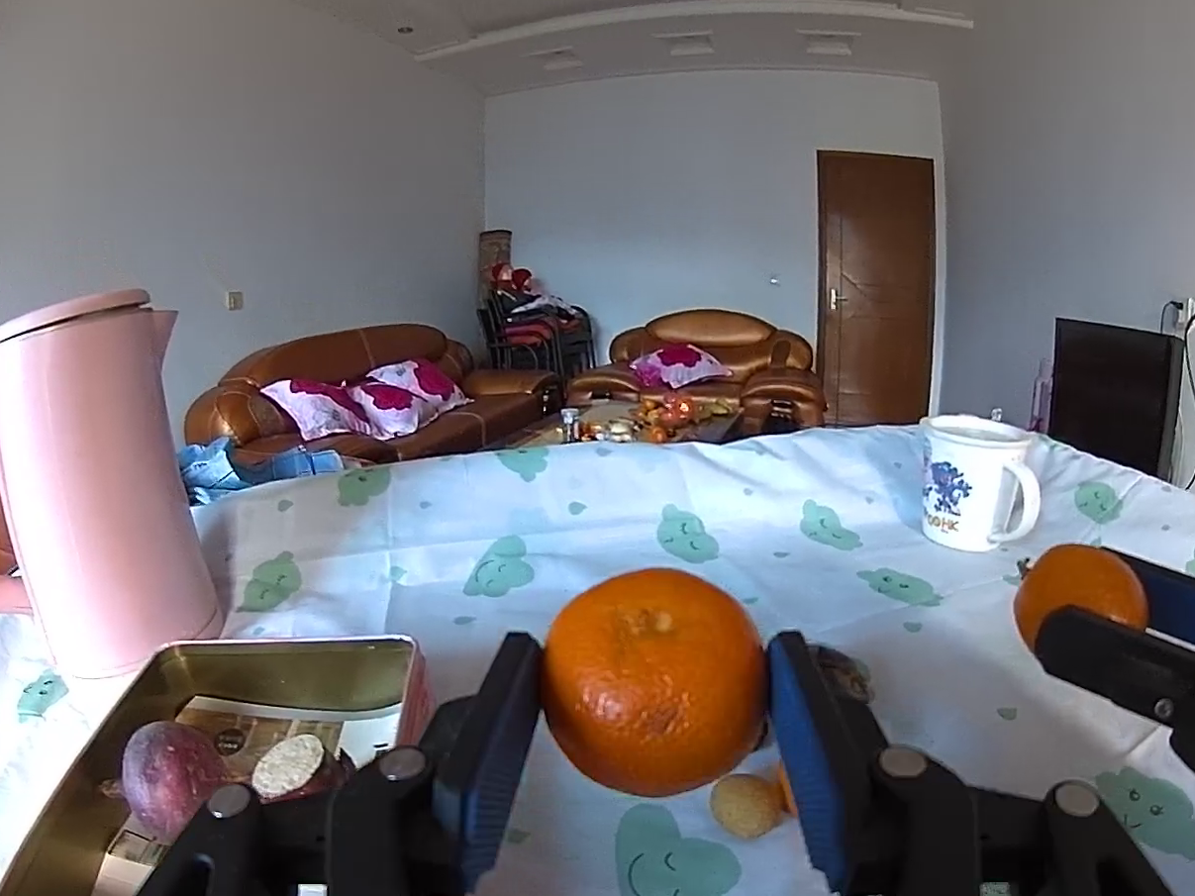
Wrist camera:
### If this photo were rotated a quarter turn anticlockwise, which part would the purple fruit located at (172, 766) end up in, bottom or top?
bottom

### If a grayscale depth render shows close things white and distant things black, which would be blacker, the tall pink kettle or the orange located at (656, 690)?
the tall pink kettle

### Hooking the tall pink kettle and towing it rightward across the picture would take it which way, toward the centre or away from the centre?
toward the centre

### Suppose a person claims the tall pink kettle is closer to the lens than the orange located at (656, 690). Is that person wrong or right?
wrong

